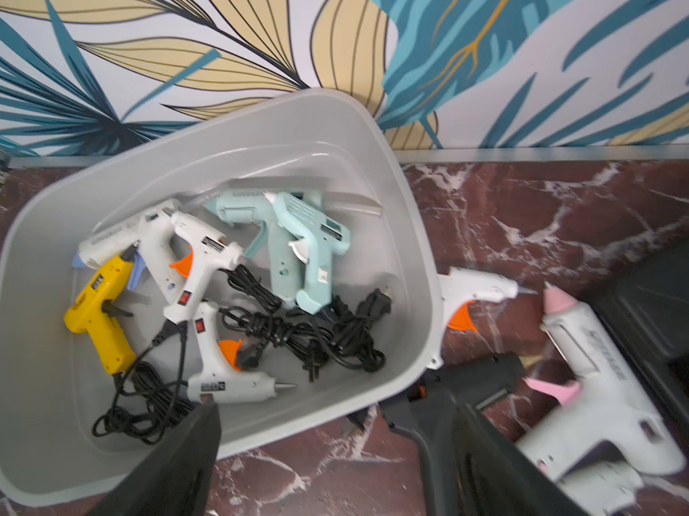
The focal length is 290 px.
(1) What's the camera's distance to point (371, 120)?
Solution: 32.0 centimetres.
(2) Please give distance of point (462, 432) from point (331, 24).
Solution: 32.3 centimetres.
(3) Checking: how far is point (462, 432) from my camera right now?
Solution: 9.2 centimetres.
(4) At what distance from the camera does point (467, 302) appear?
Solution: 33.2 centimetres.
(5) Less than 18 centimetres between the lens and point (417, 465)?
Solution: Nope.
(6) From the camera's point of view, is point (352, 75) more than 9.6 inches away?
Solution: Yep.
